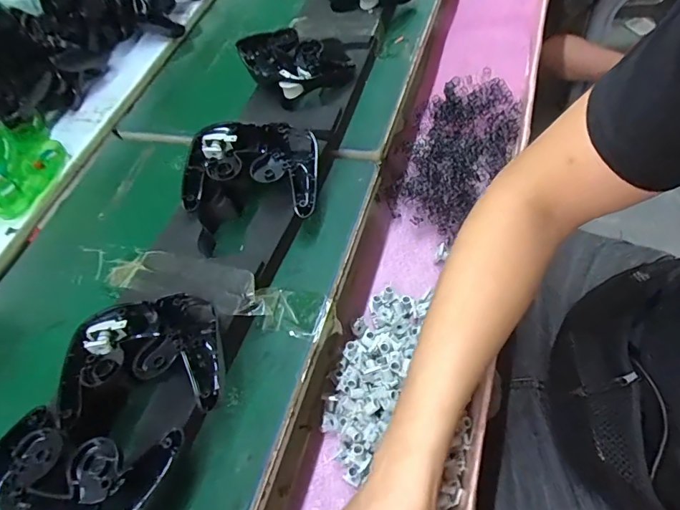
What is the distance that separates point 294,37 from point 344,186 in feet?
0.683

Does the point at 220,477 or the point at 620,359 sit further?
the point at 620,359

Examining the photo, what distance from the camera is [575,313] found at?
0.480 meters

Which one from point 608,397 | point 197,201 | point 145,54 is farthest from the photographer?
point 145,54

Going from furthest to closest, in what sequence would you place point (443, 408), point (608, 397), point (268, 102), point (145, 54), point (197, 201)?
point (145, 54)
point (268, 102)
point (197, 201)
point (608, 397)
point (443, 408)

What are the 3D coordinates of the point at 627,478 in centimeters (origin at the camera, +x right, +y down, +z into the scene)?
(23.2, 18.0, 35.3)

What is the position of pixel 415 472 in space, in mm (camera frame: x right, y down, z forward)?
(53, 153, 307)

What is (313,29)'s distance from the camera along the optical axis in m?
0.621

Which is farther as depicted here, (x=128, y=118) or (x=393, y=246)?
(x=128, y=118)

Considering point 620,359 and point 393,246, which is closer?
point 620,359

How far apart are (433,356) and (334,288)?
0.421ft

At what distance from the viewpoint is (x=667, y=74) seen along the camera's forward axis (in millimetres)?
239

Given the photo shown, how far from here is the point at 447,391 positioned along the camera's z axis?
317 mm

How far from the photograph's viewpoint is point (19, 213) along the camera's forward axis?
556 mm

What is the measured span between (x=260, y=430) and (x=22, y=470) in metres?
0.169

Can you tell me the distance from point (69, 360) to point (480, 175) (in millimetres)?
489

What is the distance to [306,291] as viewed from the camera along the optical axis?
420mm

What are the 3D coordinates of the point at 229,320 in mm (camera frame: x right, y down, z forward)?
(-98, 58, 386)

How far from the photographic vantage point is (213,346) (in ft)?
1.211

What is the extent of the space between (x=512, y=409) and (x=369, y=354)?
179mm

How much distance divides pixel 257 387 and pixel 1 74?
59.6 centimetres

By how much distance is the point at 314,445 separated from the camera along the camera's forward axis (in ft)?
1.425

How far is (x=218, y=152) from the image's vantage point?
0.460 m
